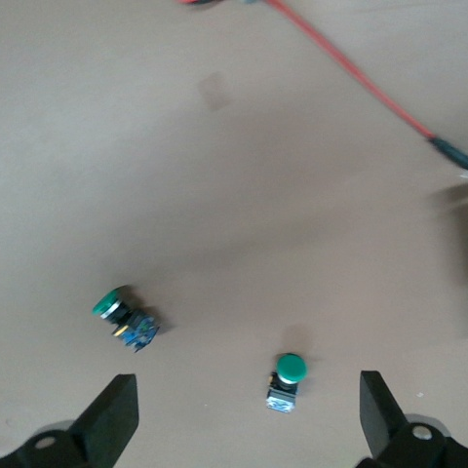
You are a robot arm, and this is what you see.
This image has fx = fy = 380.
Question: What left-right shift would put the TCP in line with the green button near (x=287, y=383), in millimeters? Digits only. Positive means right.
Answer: +25

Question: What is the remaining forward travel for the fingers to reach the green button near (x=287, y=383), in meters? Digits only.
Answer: 0.29

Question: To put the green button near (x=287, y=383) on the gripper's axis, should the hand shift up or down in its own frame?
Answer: down

